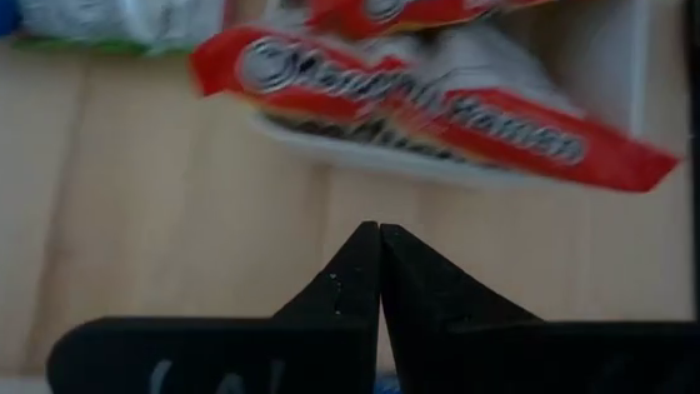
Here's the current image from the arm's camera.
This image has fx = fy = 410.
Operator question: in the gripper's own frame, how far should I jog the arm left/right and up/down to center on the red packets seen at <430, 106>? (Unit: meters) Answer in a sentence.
The alignment correction needed for the red packets seen at <430, 106> in the gripper's own frame is 0.017 meters right and 0.030 meters up.

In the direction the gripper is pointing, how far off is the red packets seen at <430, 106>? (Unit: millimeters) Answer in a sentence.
In the gripper's forward direction, the gap from the tips to the red packets seen at <430, 106> measures 36 millimeters.

